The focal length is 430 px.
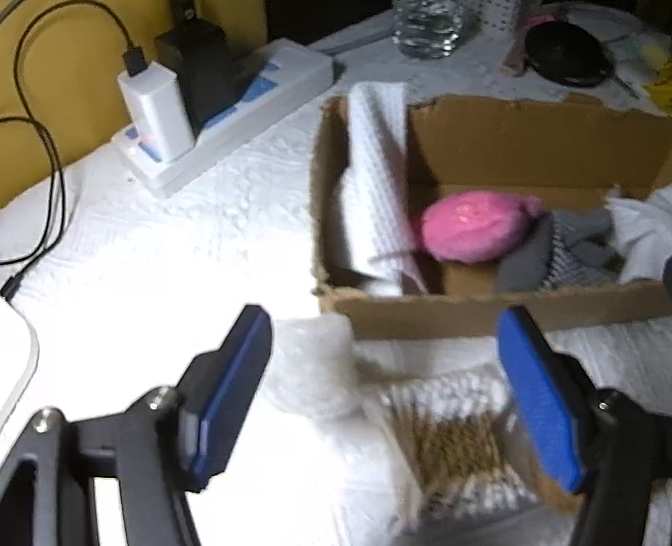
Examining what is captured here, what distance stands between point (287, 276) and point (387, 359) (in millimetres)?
75

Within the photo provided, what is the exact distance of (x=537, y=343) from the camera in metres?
0.10

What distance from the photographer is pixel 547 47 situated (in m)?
0.33

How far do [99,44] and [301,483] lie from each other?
291 millimetres

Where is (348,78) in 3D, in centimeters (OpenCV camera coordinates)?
(0.9, -17.5, 36.0)

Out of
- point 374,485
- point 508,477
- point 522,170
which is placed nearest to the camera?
point 508,477

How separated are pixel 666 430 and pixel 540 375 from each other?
0.03m

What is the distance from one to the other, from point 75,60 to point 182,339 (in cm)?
19.8

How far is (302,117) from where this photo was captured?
12.91 inches

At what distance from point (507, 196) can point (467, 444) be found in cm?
11.7

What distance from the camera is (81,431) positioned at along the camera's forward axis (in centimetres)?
7.8

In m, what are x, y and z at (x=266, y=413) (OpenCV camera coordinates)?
(-0.035, 0.070, 0.203)

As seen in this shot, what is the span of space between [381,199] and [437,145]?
0.08m

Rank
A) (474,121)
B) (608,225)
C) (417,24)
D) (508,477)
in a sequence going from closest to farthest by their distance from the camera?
(508,477)
(608,225)
(474,121)
(417,24)

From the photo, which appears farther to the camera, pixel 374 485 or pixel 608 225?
pixel 608 225

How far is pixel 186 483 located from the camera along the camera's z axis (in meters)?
0.07

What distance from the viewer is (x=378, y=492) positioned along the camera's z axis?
0.18 metres

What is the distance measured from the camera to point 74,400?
20.2cm

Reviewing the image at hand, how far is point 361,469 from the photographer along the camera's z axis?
18.7 centimetres

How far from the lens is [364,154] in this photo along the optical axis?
0.21m

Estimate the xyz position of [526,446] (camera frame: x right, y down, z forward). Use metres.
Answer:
(0.080, 0.079, 0.162)

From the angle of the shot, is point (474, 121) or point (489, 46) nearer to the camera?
point (474, 121)

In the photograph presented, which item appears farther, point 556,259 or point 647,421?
point 556,259
